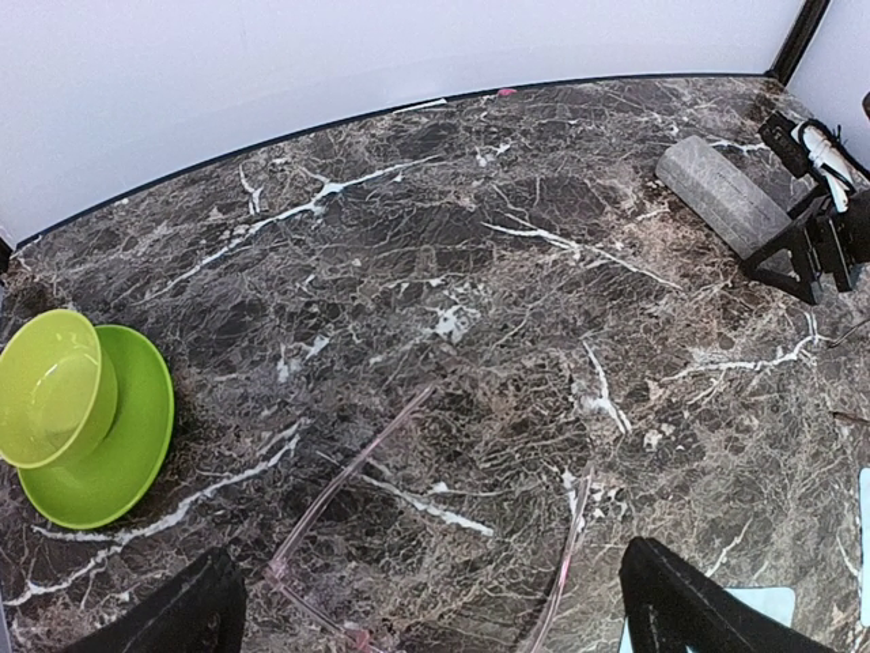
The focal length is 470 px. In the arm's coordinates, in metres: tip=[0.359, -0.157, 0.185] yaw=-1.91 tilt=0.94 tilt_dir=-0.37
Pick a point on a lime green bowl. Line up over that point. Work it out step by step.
Lime green bowl: at (53, 388)
Spot straight below the gripper: (424, 574)
Offset right in the picture ≈ -0.276 m
Offset up in the picture ≈ 0.101 m
Picture right, in the arm's axes = (cos(yaw), sin(yaw)) = (cos(-1.91), sin(-1.91)) = (-0.333, -0.943)
Picture up, in the arm's axes = (-sin(yaw), cos(yaw)) = (0.943, -0.333)
Move = offset right × picture right + offset up × picture up = -0.276 × (-0.333, -0.943) + 0.101 × (0.943, -0.333) = (0.187, 0.227) m
Goal = tip + move = (0.359, -0.157) + (0.187, 0.227) = (0.546, 0.070) m
Length of the move = √(0.187² + 0.227²) = 0.294 m
Already lined up (within 0.02 m)? 0.294 ≥ 0.02, so no
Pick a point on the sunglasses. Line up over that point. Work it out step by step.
Sunglasses: at (812, 147)
Spot straight below the gripper: (424, 574)
Offset right in the picture ≈ 0.302 m
Offset up in the picture ≈ 0.246 m
Picture right, in the arm's axes = (cos(yaw), sin(yaw)) = (cos(-1.91), sin(-1.91)) = (-0.333, -0.943)
Picture up, in the arm's axes = (-sin(yaw), cos(yaw)) = (0.943, -0.333)
Move = offset right × picture right + offset up × picture up = 0.302 × (-0.333, -0.943) + 0.246 × (0.943, -0.333) = (0.131, -0.367) m
Goal = tip + move = (0.359, -0.157) + (0.131, -0.367) = (0.490, -0.524) m
Length of the move = √(0.131² + (-0.367)²) = 0.390 m
Already lined up (within 0.02 m)? 0.390 ≥ 0.02, so no
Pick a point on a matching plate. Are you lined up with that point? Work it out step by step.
Matching plate: at (129, 442)
Spot straight below the gripper: (424, 574)
Offset right in the picture ≈ -0.198 m
Offset up in the picture ≈ 0.069 m
Picture right, in the arm's axes = (cos(yaw), sin(yaw)) = (cos(-1.91), sin(-1.91)) = (-0.333, -0.943)
Picture up, in the arm's axes = (-sin(yaw), cos(yaw)) = (0.943, -0.333)
Move = offset right × picture right + offset up × picture up = -0.198 × (-0.333, -0.943) + 0.069 × (0.943, -0.333) = (0.131, 0.164) m
Goal = tip + move = (0.359, -0.157) + (0.131, 0.164) = (0.490, 0.007) m
Length of the move = √(0.131² + 0.164²) = 0.210 m
Lined up (within 0.02 m)? 0.210 ≥ 0.02, so no
